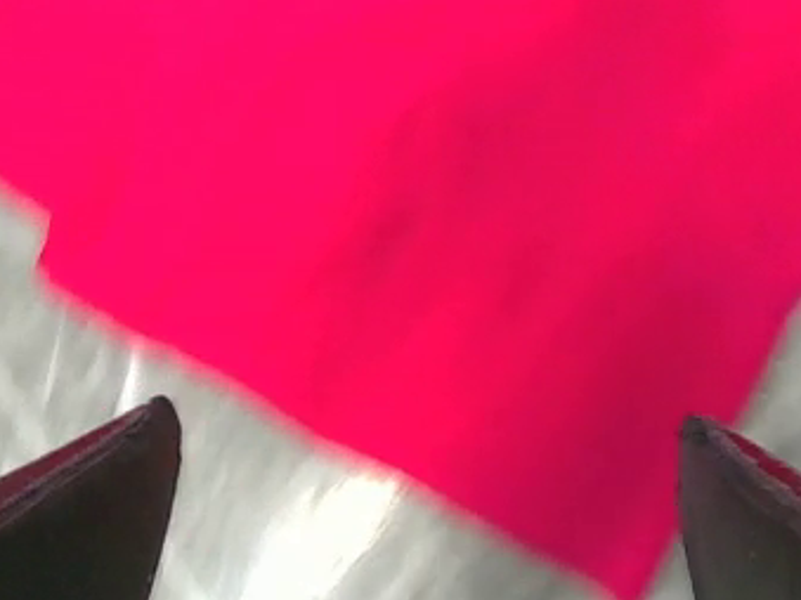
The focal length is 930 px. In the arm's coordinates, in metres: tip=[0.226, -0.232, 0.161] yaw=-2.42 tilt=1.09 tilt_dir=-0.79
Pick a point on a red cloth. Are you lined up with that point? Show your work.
Red cloth: at (447, 90)
Where the gripper would land if lowered straight down: (497, 472)
Error right in the picture ≈ -0.016 m
Error up in the picture ≈ 0.126 m
Picture right, in the arm's axes = (cos(yaw), sin(yaw)) = (cos(-2.42), sin(-2.42)) = (-0.751, -0.661)
Picture up, in the arm's axes = (-sin(yaw), cos(yaw)) = (0.661, -0.751)
Move = error right * picture right + error up * picture up = -0.016 * (-0.751, -0.661) + 0.126 * (0.661, -0.751) = (0.095, -0.084) m
Goal = tip + move = (0.226, -0.232) + (0.095, -0.084) = (0.321, -0.316) m
Distance to move = sqrt(0.095^2 + (-0.084)^2) = 0.127 m
Lined up (within 0.02 m)? 0.127 >= 0.02, so no
